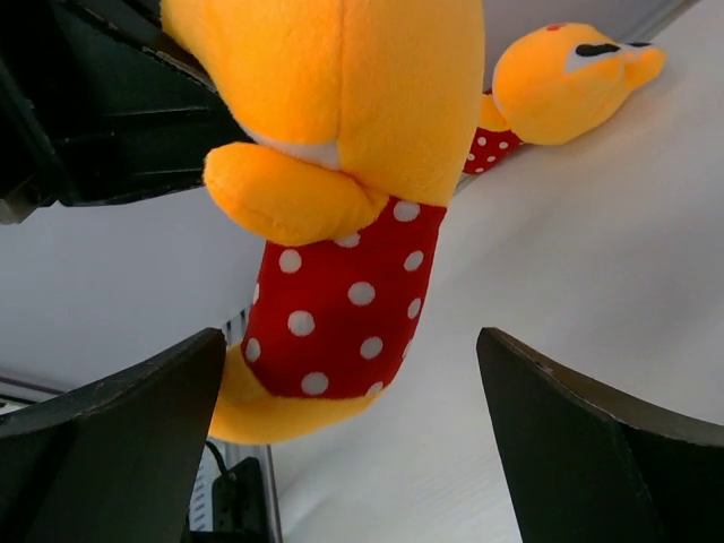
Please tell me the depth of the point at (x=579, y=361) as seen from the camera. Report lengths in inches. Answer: 12.3
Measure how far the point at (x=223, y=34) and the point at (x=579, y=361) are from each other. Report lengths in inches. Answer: 12.0
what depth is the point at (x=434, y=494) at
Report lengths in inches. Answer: 13.2
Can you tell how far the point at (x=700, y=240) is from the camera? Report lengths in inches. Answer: 11.6
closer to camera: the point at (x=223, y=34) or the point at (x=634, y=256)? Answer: point at (x=223, y=34)
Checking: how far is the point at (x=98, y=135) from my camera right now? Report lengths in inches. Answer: 5.6
